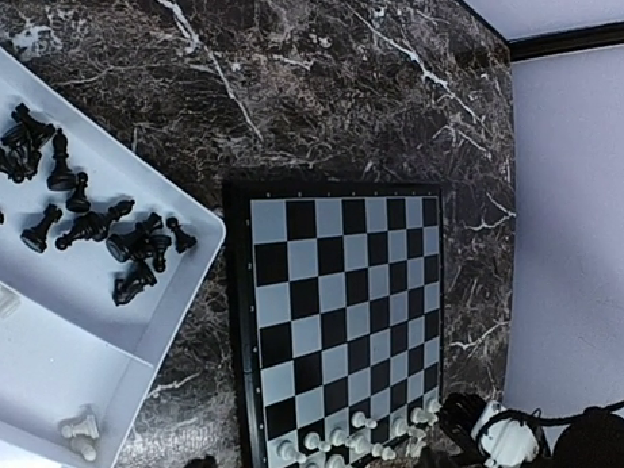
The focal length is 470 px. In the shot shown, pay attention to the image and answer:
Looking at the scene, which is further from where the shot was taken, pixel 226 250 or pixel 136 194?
pixel 226 250

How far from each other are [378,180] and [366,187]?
0.044 metres

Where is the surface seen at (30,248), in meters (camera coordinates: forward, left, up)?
(0.240, 0.166, -0.009)

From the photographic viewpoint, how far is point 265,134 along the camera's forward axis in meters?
0.366

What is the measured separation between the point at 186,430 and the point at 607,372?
0.679m

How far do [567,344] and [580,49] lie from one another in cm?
52.0

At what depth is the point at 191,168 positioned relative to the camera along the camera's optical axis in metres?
0.321

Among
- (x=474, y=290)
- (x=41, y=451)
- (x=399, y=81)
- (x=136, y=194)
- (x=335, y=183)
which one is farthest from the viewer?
(x=474, y=290)

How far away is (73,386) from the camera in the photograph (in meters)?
0.257

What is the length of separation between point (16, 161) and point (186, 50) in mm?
148

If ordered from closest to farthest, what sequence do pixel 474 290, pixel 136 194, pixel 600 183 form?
pixel 136 194
pixel 474 290
pixel 600 183

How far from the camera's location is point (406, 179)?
1.629 ft

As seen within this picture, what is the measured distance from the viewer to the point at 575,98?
0.712 m

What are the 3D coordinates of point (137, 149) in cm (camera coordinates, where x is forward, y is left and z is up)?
(29.2, 11.6, 5.6)

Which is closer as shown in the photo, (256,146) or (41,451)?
(41,451)

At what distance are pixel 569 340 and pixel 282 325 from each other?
0.591 meters

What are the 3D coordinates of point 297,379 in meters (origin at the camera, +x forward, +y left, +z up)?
(0.369, 0.012, -0.119)

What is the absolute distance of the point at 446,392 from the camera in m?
0.565

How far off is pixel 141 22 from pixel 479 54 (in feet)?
1.715

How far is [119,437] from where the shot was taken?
0.814 ft

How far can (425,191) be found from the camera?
49.3 centimetres

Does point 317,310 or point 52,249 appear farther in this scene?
point 317,310

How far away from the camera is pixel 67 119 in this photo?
9.52 inches
